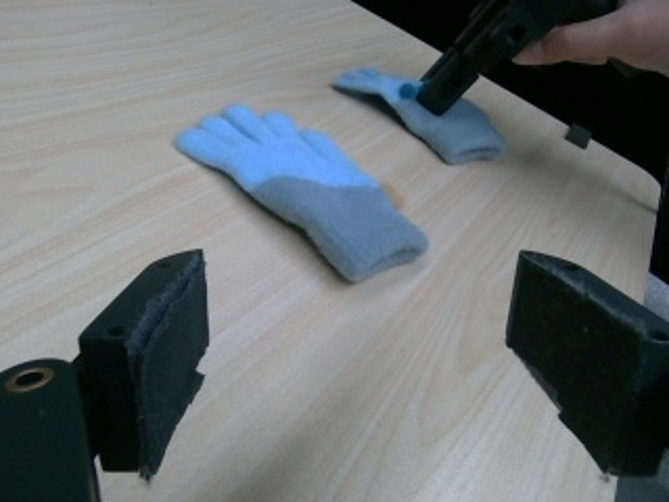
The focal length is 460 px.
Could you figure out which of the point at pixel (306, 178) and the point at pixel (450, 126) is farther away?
The point at pixel (450, 126) is further.
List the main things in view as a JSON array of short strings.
["two blue and grey gloves", "wooden table", "black gripper jaws", "black handheld device", "person's hand"]
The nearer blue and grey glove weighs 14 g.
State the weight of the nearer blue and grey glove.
The nearer blue and grey glove weighs 14 g.
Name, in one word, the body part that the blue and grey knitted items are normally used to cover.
Hands
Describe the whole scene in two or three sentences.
Two blue and grey knitted gloves lie on a light wood-grain table. A person's hand at the upper right holds a black device over the farther glove. Two dark gripper jaws with worn edges frame the view at the bottom left and right.
